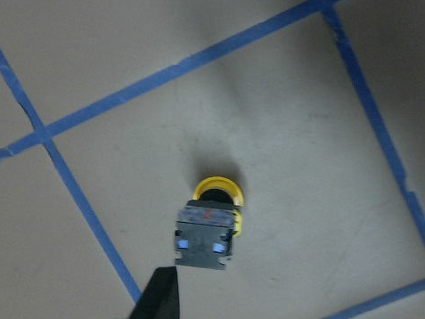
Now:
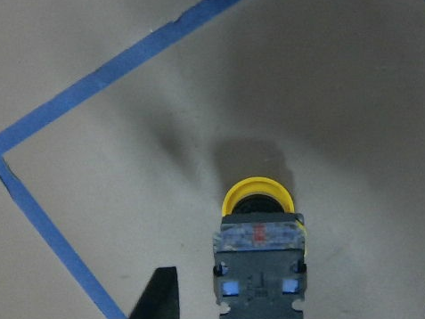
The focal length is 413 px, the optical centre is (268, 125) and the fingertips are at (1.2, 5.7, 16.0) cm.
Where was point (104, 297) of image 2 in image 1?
[107, 242]
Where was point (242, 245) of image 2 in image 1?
[193, 219]
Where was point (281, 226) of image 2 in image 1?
[222, 212]
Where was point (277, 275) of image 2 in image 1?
[211, 241]
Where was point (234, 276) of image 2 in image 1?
[186, 237]
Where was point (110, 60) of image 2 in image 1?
[129, 85]
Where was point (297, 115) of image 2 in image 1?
[251, 139]
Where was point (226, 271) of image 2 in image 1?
[181, 233]
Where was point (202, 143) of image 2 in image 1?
[186, 148]
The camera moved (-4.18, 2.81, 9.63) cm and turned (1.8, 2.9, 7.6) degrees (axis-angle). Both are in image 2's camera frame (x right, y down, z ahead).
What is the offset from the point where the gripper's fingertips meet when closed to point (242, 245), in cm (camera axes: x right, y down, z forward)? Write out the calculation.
Same point in image 1: (193, 219)
Lens distortion: small
Without the rotation = (193, 219) rotated by (-1.8, -2.9, -7.6) degrees = (185, 244)
Parallax in x = 185 - 242 = -57 px
Pixels from centre = 185 - 268 = -83 px
Depth = (focal length × move right - pixels from centre × move ahead) / parallax = (413 × (-4.18) - (-83) × 9.63) / (-57) = (-1726.34 - (-799.29)) / (-57) = -927.05 / (-57) = 16.3 cm
Right of the camera = (x - centre x) × depth / focal length = (242 - 268) × 16.3 / 413 = -1.0 cm
Down from the camera = (y - centre y) × depth / focal length = (245 - 125) × 16.3 / 413 = 4.7 cm
From the fingertips = (right, down, depth) - fingertips = (-1.0, 4.7, 16.3) - (1.2, 5.7, 16.0) = (-2.2, -1.0, 0.3) cm
If I closed now, would that point be between the fingertips? maybe
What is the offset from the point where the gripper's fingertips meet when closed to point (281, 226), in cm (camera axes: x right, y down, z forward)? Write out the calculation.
Same point in image 1: (222, 212)
Lens distortion: small
Without the rotation = (222, 212) rotated by (-1.8, -2.9, -7.6) degrees = (213, 233)
Parallax in x = 213 - 281 = -68 px
Pixels from centre = 213 - 268 = -55 px
Depth = (focal length × move right - pixels from centre × move ahead) / parallax = (413 × (-4.18) - (-55) × 9.63) / (-68) = (-1726.34 - (-529.65)) / (-68) = -1196.69 / (-68) = 17.6 cm
Right of the camera = (x - centre x) × depth / focal length = (281 - 268) × 17.6 / 413 = 0.6 cm
Down from the camera = (y - centre y) × depth / focal length = (226 - 125) × 17.6 / 413 = 4.3 cm
From the fingertips = (right, down, depth) - fingertips = (0.6, 4.3, 17.6) - (1.2, 5.7, 16.0) = (-0.6, -1.4, 1.6) cm
If I closed now, would that point be between the fingertips? no
